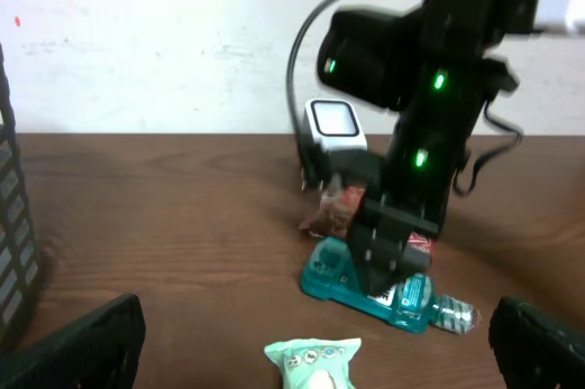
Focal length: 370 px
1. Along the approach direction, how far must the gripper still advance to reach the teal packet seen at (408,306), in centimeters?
20.4 cm or so.
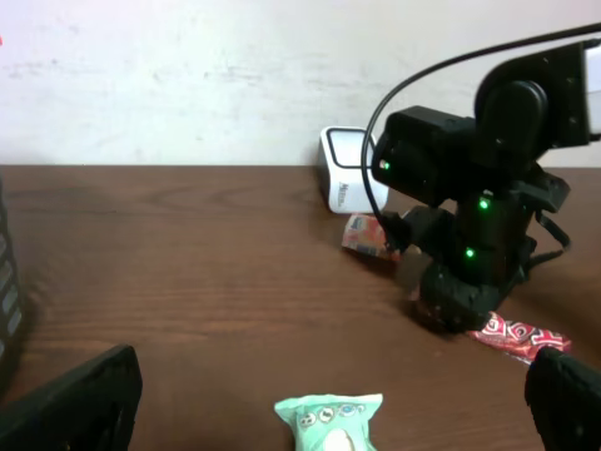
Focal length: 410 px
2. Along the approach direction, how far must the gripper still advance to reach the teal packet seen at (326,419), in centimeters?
13.7 cm or so.
